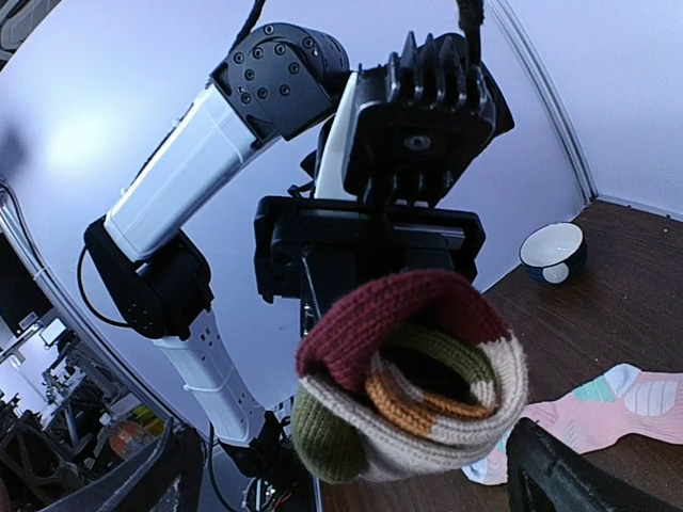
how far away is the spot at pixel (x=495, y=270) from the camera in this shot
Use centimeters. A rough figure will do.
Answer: 68
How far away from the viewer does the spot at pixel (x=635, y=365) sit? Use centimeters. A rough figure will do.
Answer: 31
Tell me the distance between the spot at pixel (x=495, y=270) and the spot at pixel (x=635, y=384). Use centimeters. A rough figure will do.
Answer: 41
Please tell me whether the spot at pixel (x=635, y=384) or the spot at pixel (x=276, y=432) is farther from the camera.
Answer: spot at pixel (x=276, y=432)
